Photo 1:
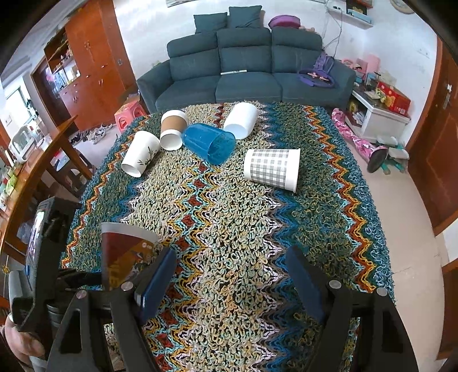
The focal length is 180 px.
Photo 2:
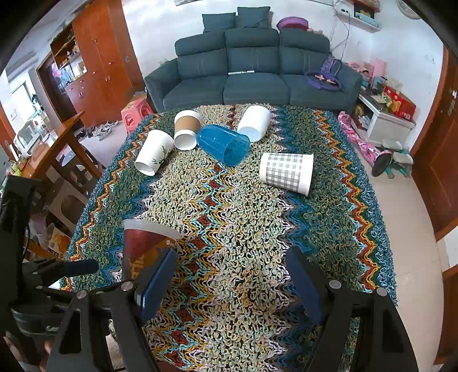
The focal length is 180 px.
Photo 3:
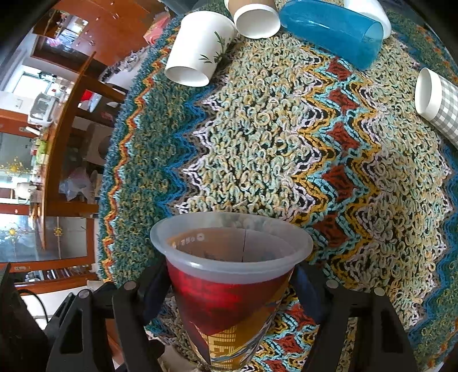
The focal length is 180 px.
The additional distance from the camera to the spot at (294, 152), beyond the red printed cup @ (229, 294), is 0.06 meters.
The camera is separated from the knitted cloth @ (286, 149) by 0.13 meters.
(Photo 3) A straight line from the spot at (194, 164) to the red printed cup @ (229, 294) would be 0.13 meters long.
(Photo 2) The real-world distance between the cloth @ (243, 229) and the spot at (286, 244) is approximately 0.07 meters.
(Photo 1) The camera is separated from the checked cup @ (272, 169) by 0.25 meters.
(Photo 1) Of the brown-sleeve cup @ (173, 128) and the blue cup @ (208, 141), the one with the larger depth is the brown-sleeve cup.
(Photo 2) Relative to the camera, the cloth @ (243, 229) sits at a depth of 0.27 meters.
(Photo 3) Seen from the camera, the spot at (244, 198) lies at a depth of 0.14 meters.
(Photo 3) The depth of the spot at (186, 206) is 0.17 meters.
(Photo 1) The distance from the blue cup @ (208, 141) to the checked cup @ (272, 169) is 0.12 meters.
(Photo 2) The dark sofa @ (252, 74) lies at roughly 1.46 meters from the camera.
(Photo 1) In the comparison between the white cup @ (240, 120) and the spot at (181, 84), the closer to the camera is the white cup @ (240, 120).
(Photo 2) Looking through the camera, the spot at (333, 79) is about 1.18 meters away.
